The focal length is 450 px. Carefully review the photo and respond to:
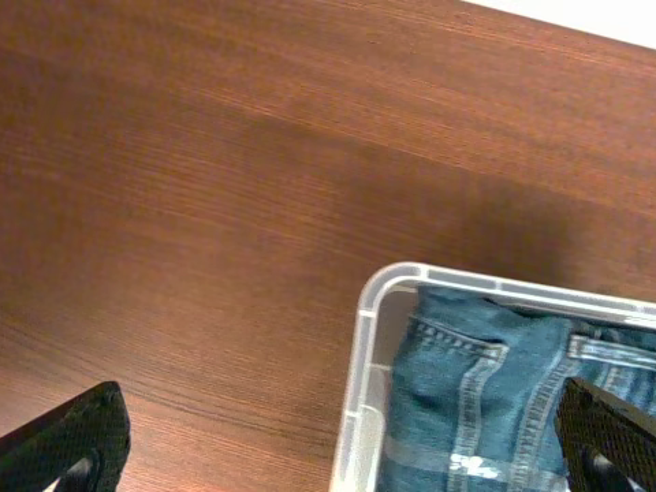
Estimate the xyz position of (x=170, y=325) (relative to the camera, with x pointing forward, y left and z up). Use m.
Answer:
(0.393, 0.138, -0.070)

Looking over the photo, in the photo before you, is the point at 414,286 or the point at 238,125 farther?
the point at 238,125

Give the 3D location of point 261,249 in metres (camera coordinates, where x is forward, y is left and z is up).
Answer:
(0.394, 0.058, -0.003)

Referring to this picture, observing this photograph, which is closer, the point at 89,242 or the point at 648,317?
the point at 648,317

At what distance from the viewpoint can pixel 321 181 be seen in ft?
1.295

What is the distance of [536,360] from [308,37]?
12.91 inches

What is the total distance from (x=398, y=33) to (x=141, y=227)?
29.0cm

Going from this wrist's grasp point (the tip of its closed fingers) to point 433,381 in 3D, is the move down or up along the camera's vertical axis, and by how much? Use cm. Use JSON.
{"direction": "down", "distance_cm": 5.2}

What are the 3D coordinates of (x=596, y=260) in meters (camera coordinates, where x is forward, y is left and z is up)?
(0.378, -0.236, -0.013)

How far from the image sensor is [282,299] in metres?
0.390

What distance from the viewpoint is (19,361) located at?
0.398 meters

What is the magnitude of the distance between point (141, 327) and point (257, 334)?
4.04 inches

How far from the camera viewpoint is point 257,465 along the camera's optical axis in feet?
1.254

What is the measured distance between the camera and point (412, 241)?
0.387 metres

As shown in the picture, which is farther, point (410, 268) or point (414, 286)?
point (414, 286)

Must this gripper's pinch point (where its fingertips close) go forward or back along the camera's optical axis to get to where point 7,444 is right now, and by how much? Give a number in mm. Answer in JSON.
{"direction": "back", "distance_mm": 27}

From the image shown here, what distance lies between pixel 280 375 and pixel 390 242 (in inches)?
5.88

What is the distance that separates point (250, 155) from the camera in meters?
0.399

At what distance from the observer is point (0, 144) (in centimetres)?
41.2

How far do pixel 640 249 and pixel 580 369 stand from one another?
0.181 m

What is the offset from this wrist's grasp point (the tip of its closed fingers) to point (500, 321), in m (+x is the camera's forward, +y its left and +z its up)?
(0.170, -0.102, -0.012)

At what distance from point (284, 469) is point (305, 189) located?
0.798 feet

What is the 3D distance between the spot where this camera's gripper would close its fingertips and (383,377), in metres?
0.212

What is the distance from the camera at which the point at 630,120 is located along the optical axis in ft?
1.259

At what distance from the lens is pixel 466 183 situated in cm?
38.8
